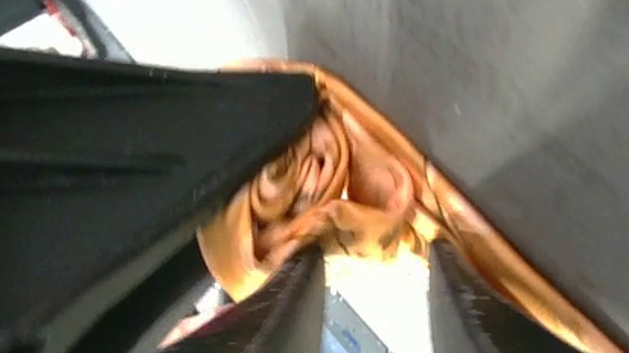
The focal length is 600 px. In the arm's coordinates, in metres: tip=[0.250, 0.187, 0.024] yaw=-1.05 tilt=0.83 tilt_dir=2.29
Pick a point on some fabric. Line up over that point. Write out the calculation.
Fabric: pixel (352, 189)
Where the gripper would land: (376, 253)
Gap right in the picture ≈ -0.011 m
Gap up in the picture ≈ 0.015 m
Picture right, in the arm's axes = (cos(yaw), sin(yaw)) = (cos(-1.05), sin(-1.05)) = (0.498, -0.867)
Picture up, in the arm's axes = (-sin(yaw), cos(yaw)) = (0.867, 0.498)
Move = gap right × picture right + gap up × picture up = -0.011 × (0.498, -0.867) + 0.015 × (0.867, 0.498) = (0.008, 0.017) m
New position = tip + move = (0.250, 0.187) + (0.008, 0.017) = (0.258, 0.204) m
Distance to move = √(0.008² + 0.017²) = 0.019 m
Lined up to begin with (within 0.02 m)? 0.019 < 0.02, so yes
